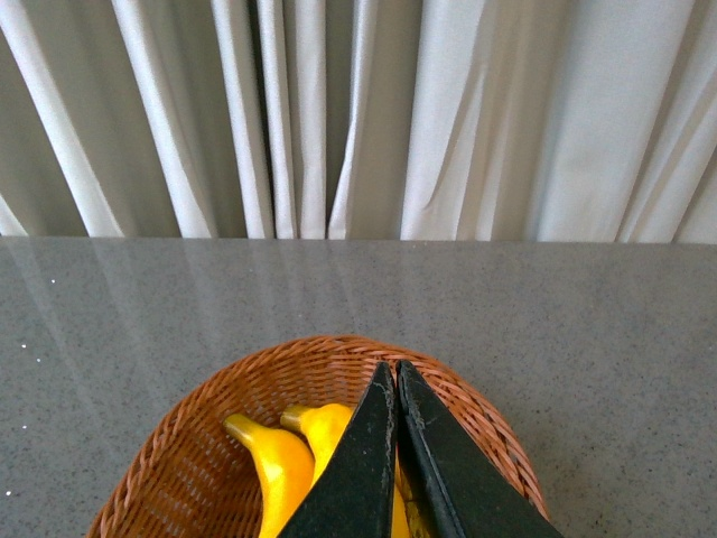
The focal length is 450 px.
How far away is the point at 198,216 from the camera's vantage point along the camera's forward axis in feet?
2.00

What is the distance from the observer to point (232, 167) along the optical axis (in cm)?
59.3

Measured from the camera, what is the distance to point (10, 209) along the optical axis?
599mm

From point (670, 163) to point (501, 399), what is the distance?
366mm

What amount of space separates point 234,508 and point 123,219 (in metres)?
0.47

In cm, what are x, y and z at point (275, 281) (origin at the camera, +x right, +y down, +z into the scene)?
(-10.0, 0.9, 53.6)

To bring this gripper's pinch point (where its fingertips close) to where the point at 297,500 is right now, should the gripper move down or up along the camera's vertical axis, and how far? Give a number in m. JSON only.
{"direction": "down", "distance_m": 0.109}

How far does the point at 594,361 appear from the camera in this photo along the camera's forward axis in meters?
0.42

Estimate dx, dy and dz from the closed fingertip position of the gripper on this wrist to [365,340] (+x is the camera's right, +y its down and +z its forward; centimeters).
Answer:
(-0.2, 3.0, 25.2)

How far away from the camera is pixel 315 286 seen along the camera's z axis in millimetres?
526

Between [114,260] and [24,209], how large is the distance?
0.17m

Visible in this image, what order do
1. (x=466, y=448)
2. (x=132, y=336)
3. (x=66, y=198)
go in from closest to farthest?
(x=466, y=448) → (x=132, y=336) → (x=66, y=198)

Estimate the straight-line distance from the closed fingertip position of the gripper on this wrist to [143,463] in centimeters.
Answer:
23.5

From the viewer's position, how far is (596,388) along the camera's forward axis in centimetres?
39.3

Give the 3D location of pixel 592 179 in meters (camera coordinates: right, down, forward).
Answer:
(0.287, -0.116, 0.544)

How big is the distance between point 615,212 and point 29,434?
2.174 ft

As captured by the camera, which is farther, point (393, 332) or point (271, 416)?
point (393, 332)

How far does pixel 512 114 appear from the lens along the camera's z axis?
0.51 metres

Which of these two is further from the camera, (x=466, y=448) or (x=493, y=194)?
(x=493, y=194)

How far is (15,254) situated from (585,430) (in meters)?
0.70

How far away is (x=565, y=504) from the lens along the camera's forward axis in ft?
1.01

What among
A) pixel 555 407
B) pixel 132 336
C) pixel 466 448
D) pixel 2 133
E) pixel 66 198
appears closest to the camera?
pixel 466 448

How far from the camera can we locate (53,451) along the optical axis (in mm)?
347

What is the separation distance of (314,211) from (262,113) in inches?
5.32

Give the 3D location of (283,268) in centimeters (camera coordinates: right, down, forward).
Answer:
(-9.3, -0.7, 55.9)

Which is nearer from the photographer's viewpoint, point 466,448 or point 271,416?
point 466,448

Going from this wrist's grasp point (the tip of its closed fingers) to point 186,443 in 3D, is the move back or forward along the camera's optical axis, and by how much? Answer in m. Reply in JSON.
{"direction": "forward", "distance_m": 0.192}
